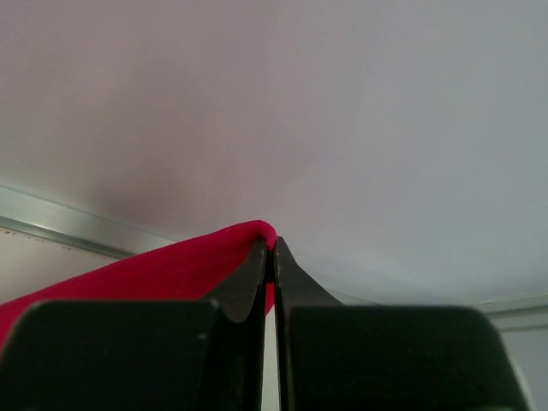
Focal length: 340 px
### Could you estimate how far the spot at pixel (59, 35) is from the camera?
12.7 centimetres

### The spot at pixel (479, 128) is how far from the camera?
14.9 centimetres

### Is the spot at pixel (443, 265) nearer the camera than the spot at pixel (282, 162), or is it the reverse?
The spot at pixel (282, 162)

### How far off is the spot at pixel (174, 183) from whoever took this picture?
21.0 centimetres

